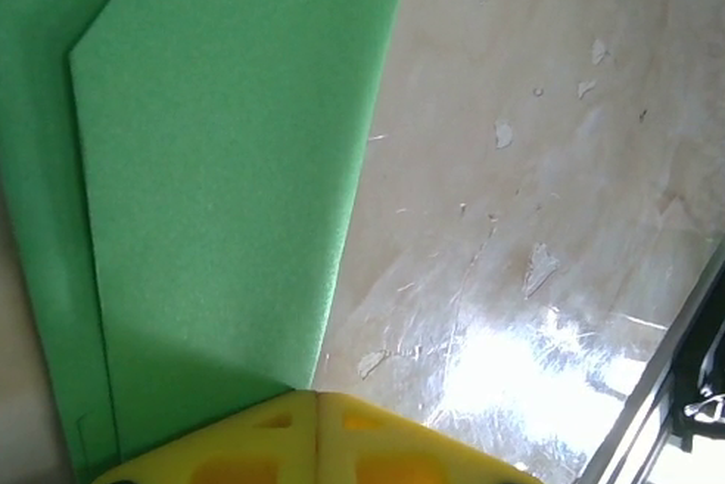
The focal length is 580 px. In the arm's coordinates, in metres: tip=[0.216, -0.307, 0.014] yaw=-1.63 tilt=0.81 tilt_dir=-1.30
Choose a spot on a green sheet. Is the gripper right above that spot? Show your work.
Green sheet: pixel (221, 87)
Where the gripper would land: (306, 415)
Offset right in the image ≈ -0.017 m
Offset up in the image ≈ 0.053 m
Image right, in the arm's axes = (cos(yaw), sin(yaw)) = (cos(-1.63), sin(-1.63)) = (-0.059, -0.998)
Image up, in the arm's axes = (-sin(yaw), cos(yaw)) = (0.998, -0.059)
Move = offset right * image right + offset up * image up = -0.017 * (-0.059, -0.998) + 0.053 * (0.998, -0.059) = (0.054, 0.014) m
Target = tip + move = (0.216, -0.307) + (0.054, 0.014) = (0.270, -0.293) m
Distance to move = sqrt(0.054^2 + 0.014^2) = 0.056 m
Lined up (within 0.02 m)? 0.056 >= 0.02, so no
